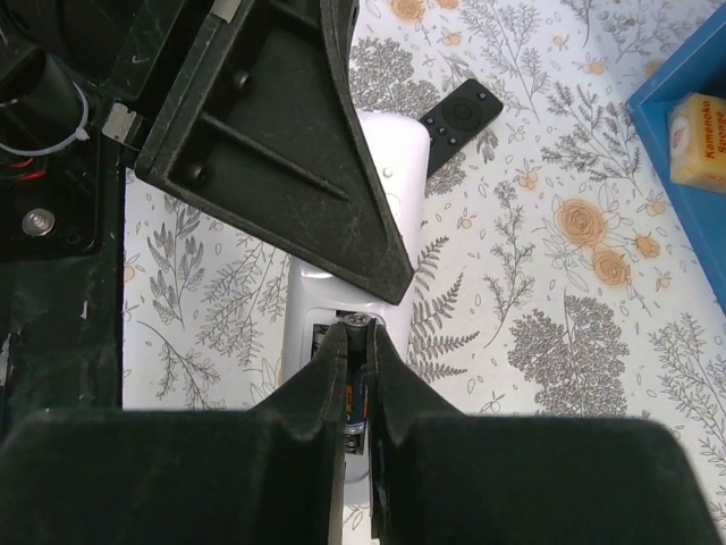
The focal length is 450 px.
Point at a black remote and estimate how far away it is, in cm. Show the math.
Position in the image: (470, 107)
Edge pixels: (436, 106), (467, 141)
Size in the image = √((467 − 436)² + (141 − 106)²) = 47 px
True size ≈ 3.7 cm
Distance = focal length × true size ÷ size in the image = 450 × 3.7 ÷ 47 = 35.4 cm
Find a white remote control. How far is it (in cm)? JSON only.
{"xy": [319, 298], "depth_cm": 15.0}
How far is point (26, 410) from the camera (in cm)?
26.4
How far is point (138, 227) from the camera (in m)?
0.303
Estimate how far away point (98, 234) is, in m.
0.299
